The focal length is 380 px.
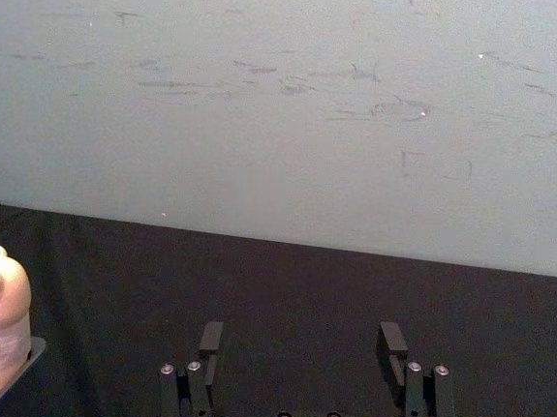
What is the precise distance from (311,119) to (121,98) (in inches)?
7.55

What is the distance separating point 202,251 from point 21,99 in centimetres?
25.1

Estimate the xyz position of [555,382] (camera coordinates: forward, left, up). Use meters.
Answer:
(0.274, -0.204, -0.129)

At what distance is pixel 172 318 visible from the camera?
0.312 m

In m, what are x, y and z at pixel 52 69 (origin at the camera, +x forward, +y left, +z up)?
(0.383, 0.226, 0.140)

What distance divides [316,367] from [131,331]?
0.479 feet

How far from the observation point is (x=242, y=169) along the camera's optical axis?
398mm

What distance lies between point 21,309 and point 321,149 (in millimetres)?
298

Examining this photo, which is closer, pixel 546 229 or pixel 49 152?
pixel 546 229

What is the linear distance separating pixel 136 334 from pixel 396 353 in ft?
0.727

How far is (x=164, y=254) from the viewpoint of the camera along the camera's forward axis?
38.8 cm

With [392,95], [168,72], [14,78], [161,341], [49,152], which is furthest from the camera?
[49,152]

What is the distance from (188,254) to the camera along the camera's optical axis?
0.389m

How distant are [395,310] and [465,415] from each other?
9.9 cm

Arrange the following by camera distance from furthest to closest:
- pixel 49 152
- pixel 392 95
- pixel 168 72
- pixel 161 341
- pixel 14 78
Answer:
pixel 49 152 > pixel 14 78 > pixel 168 72 > pixel 392 95 > pixel 161 341

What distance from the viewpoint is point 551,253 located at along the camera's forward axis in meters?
0.382

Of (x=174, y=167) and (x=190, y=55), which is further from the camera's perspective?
(x=174, y=167)

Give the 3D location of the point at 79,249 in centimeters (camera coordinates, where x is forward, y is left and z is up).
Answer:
(39.0, 20.3, -4.2)

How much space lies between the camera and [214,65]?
13.94 inches

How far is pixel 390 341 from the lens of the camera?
149 millimetres

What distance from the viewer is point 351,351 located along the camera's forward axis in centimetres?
29.1

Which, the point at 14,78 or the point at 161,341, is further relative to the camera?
the point at 14,78

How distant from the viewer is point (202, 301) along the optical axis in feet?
1.089
